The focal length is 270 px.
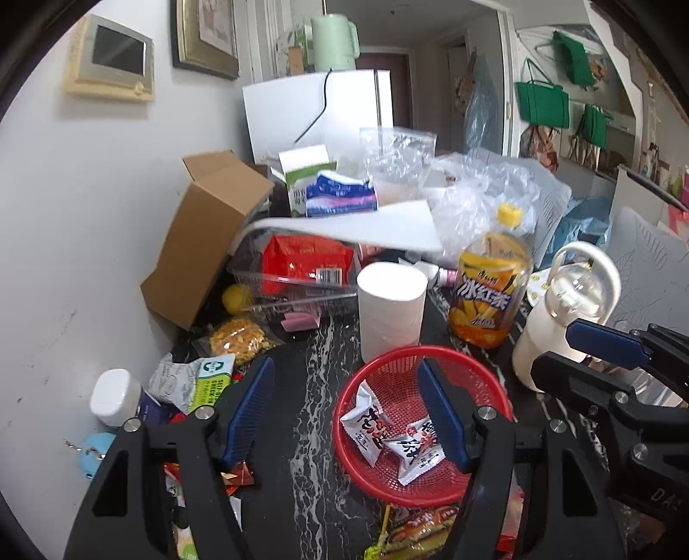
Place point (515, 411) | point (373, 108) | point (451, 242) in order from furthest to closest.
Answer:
point (373, 108)
point (451, 242)
point (515, 411)

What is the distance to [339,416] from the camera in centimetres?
23.4

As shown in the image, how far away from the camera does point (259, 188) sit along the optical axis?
41.1 centimetres

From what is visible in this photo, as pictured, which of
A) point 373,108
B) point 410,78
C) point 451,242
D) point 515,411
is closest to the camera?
point 515,411

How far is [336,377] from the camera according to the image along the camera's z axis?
1.108 ft

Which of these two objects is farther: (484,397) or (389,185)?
(389,185)

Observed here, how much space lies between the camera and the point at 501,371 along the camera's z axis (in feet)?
1.017

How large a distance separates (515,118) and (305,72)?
147.7 centimetres

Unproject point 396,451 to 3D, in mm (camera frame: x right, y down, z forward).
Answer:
(53, 158, 224)

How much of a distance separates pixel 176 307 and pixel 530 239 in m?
0.747

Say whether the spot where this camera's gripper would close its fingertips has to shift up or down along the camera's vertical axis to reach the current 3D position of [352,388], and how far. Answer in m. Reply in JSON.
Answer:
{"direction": "down", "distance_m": 0.065}

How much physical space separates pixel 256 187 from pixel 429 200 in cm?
35.6

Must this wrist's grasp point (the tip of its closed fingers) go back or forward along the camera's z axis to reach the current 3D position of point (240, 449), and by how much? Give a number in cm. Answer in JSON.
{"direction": "back", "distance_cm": 6.2}

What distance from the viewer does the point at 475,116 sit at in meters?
1.543

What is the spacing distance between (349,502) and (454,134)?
301.4 cm

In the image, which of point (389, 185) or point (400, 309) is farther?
point (389, 185)

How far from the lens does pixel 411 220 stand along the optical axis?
1.465 ft

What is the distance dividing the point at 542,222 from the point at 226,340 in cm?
69.5

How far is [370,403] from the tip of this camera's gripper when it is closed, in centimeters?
13.1

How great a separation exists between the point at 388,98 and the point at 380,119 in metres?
0.089

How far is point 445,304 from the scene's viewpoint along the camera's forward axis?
42.6 cm

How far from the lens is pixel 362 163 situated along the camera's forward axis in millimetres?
540

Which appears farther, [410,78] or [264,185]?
[410,78]

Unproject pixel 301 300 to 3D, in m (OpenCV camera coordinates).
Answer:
(-0.062, 0.013, 0.388)

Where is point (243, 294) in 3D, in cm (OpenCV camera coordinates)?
(-16.2, 0.5, 41.2)

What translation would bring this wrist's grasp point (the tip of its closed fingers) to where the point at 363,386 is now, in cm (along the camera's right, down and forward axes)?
(2.1, 6.0, 12.4)

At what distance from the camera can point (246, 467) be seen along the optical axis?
0.226 meters
